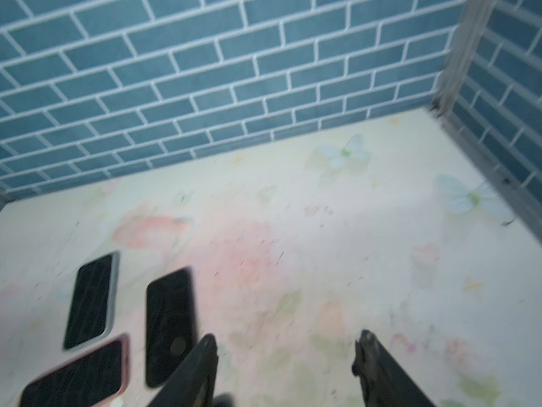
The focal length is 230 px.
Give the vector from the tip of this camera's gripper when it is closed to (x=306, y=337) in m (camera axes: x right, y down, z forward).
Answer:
(0.045, 0.118, 0.214)

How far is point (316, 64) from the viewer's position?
0.491 m

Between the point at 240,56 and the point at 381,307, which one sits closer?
the point at 381,307

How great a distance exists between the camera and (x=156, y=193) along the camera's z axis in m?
0.555

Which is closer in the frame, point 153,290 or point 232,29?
point 153,290

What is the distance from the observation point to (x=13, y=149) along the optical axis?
59.1cm

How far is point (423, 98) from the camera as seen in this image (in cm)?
55.9

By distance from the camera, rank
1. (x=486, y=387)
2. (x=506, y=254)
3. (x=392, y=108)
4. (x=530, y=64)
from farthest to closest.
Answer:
1. (x=392, y=108)
2. (x=530, y=64)
3. (x=506, y=254)
4. (x=486, y=387)

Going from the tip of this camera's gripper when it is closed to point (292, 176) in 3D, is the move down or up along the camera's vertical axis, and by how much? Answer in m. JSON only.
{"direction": "up", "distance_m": 0.107}

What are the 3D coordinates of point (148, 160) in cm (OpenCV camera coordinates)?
(-32.7, -10.5, 64.2)

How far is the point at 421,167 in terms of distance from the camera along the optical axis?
443 mm

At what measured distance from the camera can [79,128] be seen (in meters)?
0.564

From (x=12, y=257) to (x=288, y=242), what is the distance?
1.987 feet

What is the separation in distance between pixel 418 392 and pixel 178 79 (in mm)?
573

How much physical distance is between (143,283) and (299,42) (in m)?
0.518

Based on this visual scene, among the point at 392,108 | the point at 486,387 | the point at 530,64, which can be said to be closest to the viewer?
the point at 486,387

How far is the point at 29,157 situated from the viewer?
61.0cm

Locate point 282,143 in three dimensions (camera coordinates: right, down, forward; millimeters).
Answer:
(31, -136, 571)

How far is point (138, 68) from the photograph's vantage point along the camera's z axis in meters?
0.479

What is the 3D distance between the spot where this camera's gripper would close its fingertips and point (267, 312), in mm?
265

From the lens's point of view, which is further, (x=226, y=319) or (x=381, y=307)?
(x=226, y=319)

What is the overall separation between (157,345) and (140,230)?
23.7cm

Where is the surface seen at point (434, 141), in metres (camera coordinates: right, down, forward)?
(0.350, -0.123, 0.476)

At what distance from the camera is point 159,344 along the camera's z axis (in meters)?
0.336

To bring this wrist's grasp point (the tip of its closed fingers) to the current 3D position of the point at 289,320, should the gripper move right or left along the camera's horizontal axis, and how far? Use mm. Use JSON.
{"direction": "right", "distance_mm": 23}

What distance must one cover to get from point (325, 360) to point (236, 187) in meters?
0.347

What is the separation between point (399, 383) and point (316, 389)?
26.5 cm
